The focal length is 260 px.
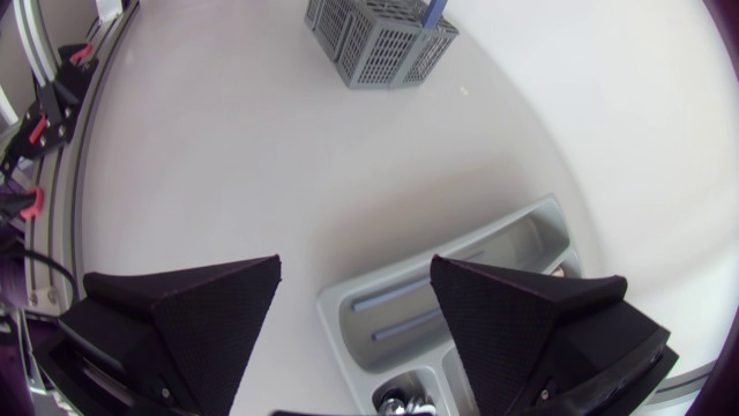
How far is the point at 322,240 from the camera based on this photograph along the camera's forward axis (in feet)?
0.80

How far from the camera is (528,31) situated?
1.598 ft

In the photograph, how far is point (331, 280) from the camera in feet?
0.75

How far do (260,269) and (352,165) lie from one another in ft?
0.69

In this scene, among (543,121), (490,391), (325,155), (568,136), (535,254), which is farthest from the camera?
(543,121)

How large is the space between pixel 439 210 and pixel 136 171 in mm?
348

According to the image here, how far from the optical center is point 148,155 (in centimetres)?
21.6

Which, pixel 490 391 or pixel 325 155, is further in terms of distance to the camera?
pixel 325 155

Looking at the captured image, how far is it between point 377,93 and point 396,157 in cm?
11.3

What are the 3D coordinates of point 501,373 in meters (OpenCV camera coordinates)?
(0.044, 0.056, 0.059)

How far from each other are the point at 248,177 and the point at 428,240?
0.662 ft

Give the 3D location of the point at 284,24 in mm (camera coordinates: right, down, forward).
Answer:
(-131, -300, 380)

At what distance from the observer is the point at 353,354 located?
0.20 metres

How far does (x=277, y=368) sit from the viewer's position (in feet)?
0.59

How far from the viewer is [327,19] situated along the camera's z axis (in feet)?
1.12

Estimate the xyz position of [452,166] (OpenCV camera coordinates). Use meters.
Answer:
(0.127, -0.038, 0.343)

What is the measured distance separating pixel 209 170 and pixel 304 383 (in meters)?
0.22

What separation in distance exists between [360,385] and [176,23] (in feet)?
1.92

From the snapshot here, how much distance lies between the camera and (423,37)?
0.29 metres

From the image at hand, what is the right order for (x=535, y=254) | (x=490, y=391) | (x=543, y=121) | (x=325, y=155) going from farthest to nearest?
(x=543, y=121)
(x=535, y=254)
(x=325, y=155)
(x=490, y=391)

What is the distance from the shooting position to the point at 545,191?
0.41 meters

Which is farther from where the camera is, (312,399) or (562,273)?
(562,273)

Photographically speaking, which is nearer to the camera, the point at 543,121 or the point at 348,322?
the point at 348,322
